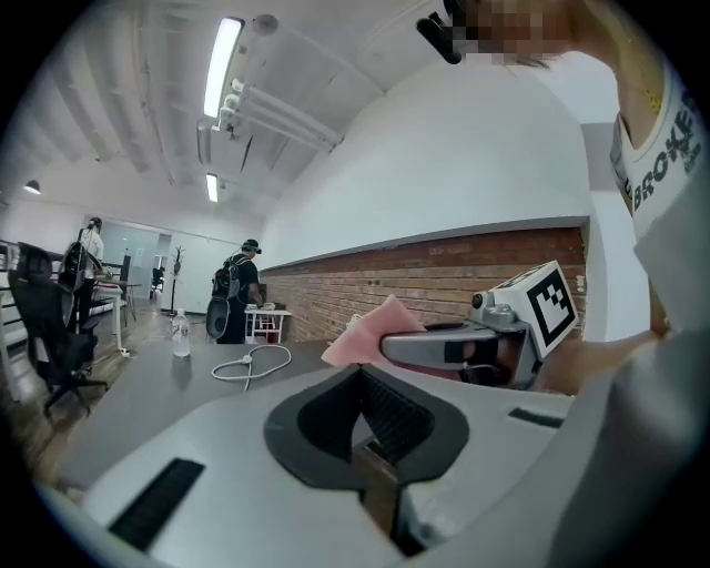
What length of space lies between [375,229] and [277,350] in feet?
3.019

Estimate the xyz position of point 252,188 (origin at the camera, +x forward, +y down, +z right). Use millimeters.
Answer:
(3215, -2183, -2400)

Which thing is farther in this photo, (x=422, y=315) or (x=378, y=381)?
(x=422, y=315)

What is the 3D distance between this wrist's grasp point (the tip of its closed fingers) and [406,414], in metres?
0.048

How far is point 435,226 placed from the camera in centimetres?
71.2

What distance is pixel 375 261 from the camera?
117.0 cm

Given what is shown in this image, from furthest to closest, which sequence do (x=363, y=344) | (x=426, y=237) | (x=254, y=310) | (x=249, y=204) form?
1. (x=249, y=204)
2. (x=254, y=310)
3. (x=426, y=237)
4. (x=363, y=344)

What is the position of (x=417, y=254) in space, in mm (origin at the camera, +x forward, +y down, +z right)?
(929, -160, 354)

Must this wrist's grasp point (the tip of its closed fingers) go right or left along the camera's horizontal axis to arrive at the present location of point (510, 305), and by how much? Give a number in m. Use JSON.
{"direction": "right", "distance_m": 0.142}

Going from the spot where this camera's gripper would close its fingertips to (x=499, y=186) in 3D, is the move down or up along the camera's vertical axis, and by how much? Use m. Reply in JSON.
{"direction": "up", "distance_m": 0.442}

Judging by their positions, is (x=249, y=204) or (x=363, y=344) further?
(x=249, y=204)

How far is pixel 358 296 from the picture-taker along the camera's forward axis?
1.257 m

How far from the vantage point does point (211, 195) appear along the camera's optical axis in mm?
2954

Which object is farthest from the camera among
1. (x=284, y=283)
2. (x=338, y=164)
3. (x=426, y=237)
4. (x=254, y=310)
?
(x=284, y=283)

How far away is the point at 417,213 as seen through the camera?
794 millimetres

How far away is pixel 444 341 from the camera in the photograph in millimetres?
126

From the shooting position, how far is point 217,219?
12.614ft

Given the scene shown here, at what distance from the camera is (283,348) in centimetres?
87.6

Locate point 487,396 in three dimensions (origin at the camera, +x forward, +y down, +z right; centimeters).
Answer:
(5.4, 5.1, 5.8)

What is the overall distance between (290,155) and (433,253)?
9.616 feet

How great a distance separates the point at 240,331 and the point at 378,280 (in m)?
1.864

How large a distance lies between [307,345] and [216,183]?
390.7cm

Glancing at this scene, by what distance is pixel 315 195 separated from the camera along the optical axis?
186.1cm

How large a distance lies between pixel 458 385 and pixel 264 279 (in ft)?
14.851

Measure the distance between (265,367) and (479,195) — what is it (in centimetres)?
116.7

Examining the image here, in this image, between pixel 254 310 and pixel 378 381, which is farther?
pixel 254 310

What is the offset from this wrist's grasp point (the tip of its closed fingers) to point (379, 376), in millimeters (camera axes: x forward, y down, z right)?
(-19, 3, 6)
